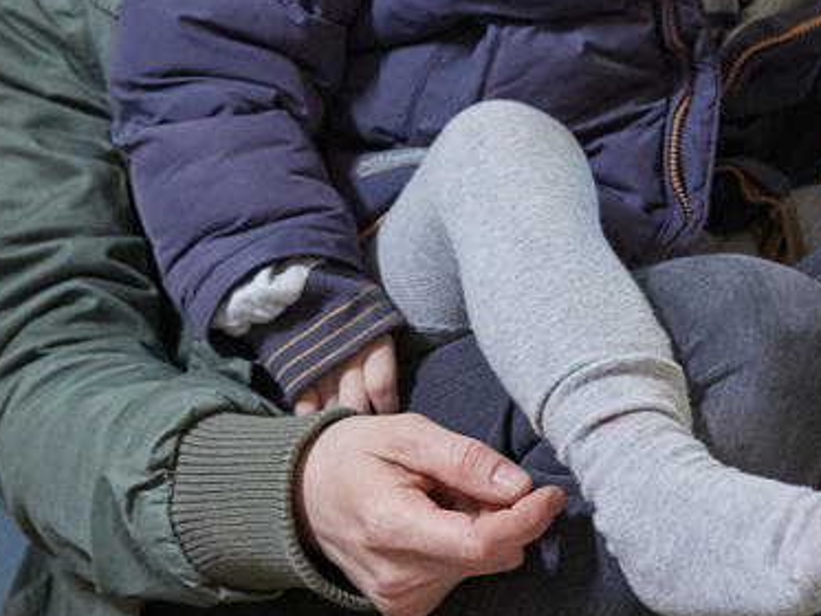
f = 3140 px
How far back from the lens is the green parka cuff at (249, 504)?
(A) 1.55 m
(B) 2.96 m
(A)
Looking at the picture, what's the actual width of the green parka cuff at (249, 504)?
(A) 0.09 m
(B) 0.19 m
(A)
Estimate the distance from the camera to the child's grey tights.
(A) 1.47 m
(B) 2.20 m
(A)
